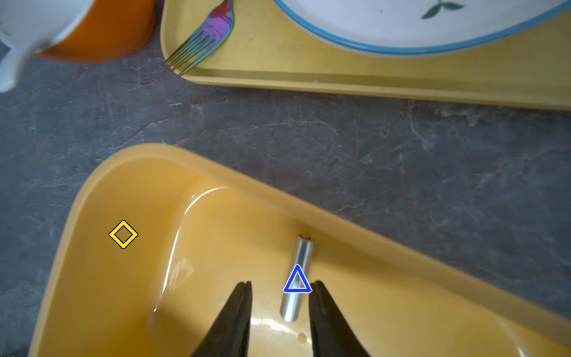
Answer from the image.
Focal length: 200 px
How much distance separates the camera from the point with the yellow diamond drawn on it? About 115 millimetres
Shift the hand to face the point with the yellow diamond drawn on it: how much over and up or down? Left: 91 millimetres and up: 9 millimetres
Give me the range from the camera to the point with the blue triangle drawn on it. About 120 millimetres
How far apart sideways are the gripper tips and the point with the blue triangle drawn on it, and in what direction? Right: 10 millimetres
